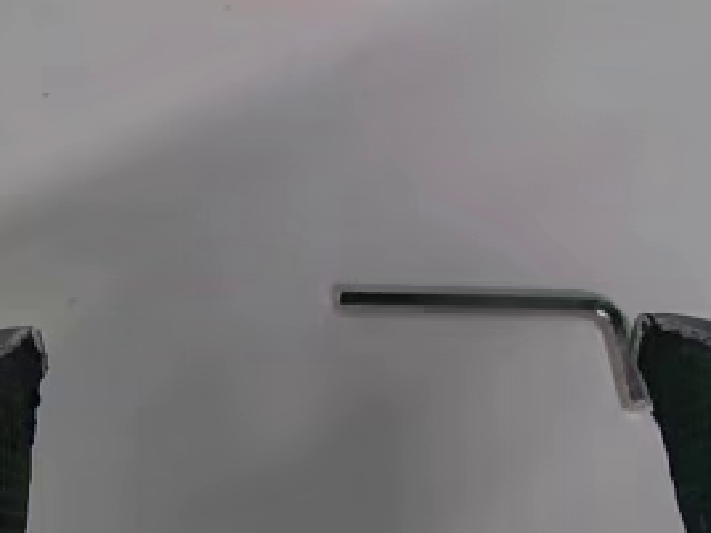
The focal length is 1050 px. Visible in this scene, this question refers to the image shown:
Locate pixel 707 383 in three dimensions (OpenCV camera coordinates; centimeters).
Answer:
(3.0, 1.0, 9.4)

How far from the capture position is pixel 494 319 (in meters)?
0.22

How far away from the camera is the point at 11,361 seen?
0.298 feet

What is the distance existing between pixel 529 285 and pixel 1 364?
15.9 centimetres

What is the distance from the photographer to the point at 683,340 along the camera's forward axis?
0.10 metres

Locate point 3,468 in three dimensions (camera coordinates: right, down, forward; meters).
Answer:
(-0.029, 0.017, 0.085)

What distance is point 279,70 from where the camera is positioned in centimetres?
25.0

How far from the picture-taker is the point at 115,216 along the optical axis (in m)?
0.22

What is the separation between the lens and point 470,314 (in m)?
0.22

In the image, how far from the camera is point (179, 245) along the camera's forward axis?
216mm

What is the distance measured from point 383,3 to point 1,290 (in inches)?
4.94

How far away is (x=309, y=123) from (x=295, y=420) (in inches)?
3.15

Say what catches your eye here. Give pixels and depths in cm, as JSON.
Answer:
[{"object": "key", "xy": [489, 300], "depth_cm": 22.3}]

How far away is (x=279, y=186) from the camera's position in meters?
0.23
